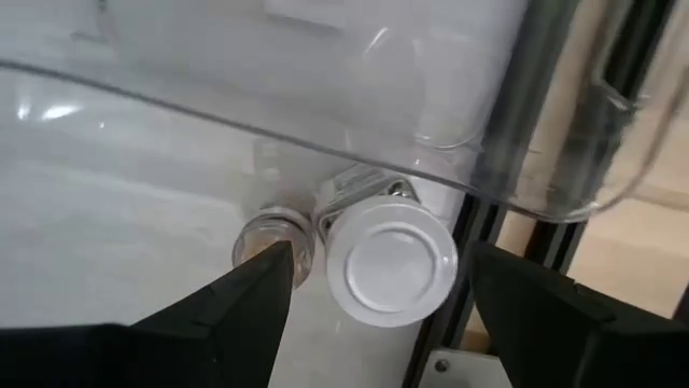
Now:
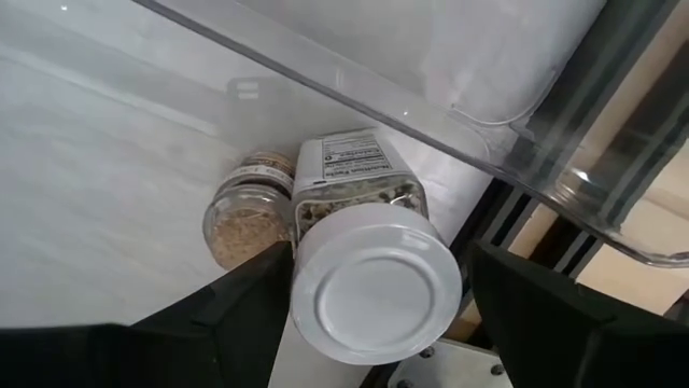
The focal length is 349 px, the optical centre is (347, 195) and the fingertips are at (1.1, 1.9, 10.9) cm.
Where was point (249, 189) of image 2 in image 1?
[267, 223]
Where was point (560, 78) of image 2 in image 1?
[496, 104]
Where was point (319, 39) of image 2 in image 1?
[306, 110]
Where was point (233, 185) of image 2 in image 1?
[253, 224]
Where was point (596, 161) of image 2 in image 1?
[550, 163]
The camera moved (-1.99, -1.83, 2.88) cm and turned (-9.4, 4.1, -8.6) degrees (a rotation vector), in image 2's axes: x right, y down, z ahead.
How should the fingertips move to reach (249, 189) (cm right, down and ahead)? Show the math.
Same point in image 1: (267, 223)
Lens distortion: small
Corrected for the turn = (267, 223) rotated by (9.4, -4.1, 8.6) degrees = (241, 151)
Shift in y = 151 − 189 = -38 px
Pixels from centre = 151 − 195 = -44 px
Depth = (focal length × move down − pixels from centre × move ahead) ÷ shift = (349 × (-1.83) − (-44) × 2.88) ÷ (-38) = (-638.67 − (-126.72)) ÷ (-38) = -511.95 ÷ (-38) = 13.5 cm
Right of the camera = (x − centre x) × depth ÷ focal length = (249 − 347) × 13.5 ÷ 349 = -3.8 cm
Down from the camera = (y − centre y) × depth ÷ focal length = (189 − 195) × 13.5 ÷ 349 = -0.2 cm
From the fingertips = (right, down, depth) − fingertips = (-3.8, -0.2, 13.5) − (1.1, 1.9, 10.9) = (-4.9, -2.1, 2.6) cm
Between the fingers? no
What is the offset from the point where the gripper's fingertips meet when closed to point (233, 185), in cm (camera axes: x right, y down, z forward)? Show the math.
Same point in image 1: (253, 224)
Lens distortion: small
Corrected for the turn = (253, 224) rotated by (9.4, -4.1, 8.6) degrees = (226, 150)
Shift in y = 150 − 185 = -35 px
Pixels from centre = 150 − 195 = -45 px
Depth = (focal length × move down − pixels from centre × move ahead) ÷ shift = (349 × (-1.83) − (-45) × 2.88) ÷ (-35) = (-638.67 − (-129.6)) ÷ (-35) = -509.07 ÷ (-35) = 14.5 cm
Right of the camera = (x − centre x) × depth ÷ focal length = (233 − 347) × 14.5 ÷ 349 = -4.7 cm
Down from the camera = (y − centre y) × depth ÷ focal length = (185 − 195) × 14.5 ÷ 349 = -0.4 cm
From the fingertips = (right, down, depth) − fingertips = (-4.7, -0.4, 14.5) − (1.1, 1.9, 10.9) = (-5.8, -2.3, 3.6) cm
Between the fingers? no
